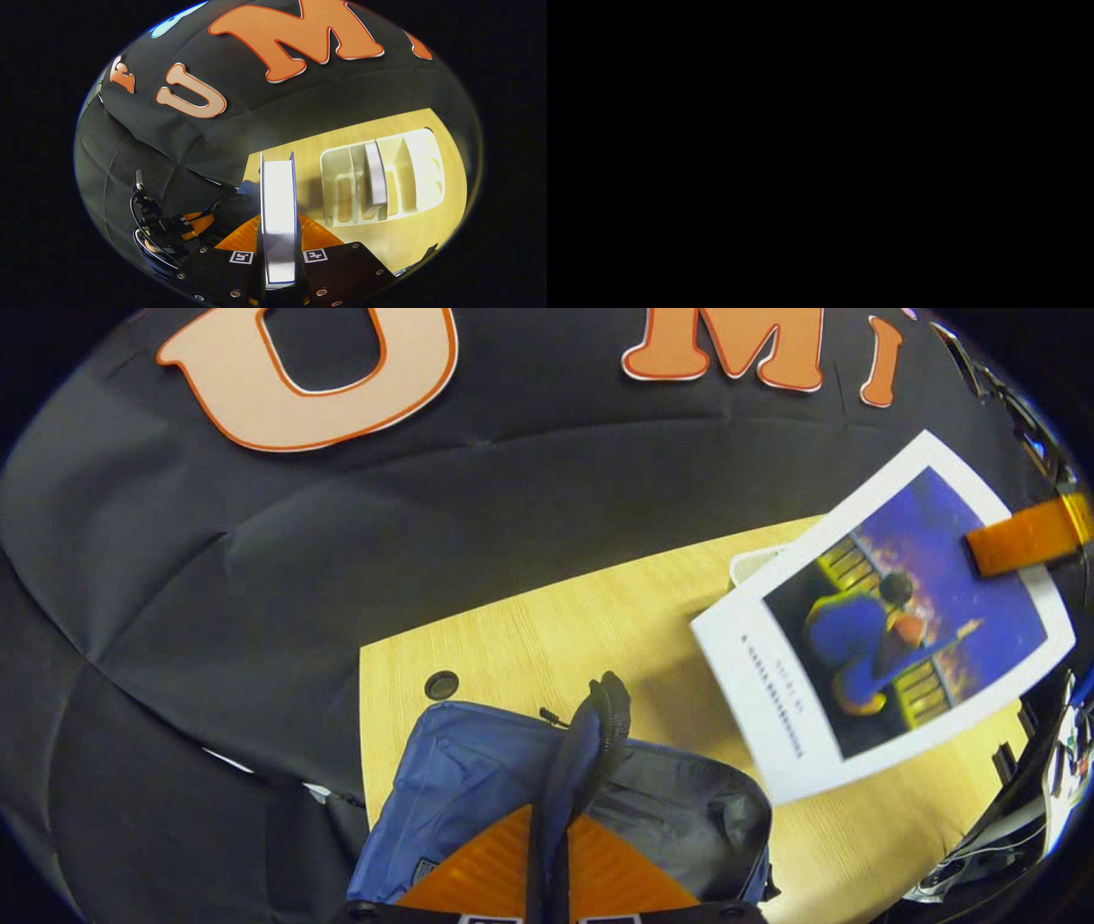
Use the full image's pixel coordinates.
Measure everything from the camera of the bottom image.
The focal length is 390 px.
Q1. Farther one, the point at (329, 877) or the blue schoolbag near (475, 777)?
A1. Comparing how far the point at (329, 877) and the blue schoolbag near (475, 777) are from the camera, the farther is the point at (329, 877).

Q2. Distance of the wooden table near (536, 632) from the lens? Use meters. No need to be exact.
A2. The wooden table near (536, 632) is at a depth of 0.64 meters.

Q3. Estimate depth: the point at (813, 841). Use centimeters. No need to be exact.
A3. From the viewpoint of this photo, the point at (813, 841) is 33 centimeters away.

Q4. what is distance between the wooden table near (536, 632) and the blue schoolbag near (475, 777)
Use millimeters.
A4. The distance of the wooden table near (536, 632) from the blue schoolbag near (475, 777) is about 323 millimeters.

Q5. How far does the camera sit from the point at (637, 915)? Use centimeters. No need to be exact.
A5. In this image, the depth of the point at (637, 915) is roughly 6 centimeters.

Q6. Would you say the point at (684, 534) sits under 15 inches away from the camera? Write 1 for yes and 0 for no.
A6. 0

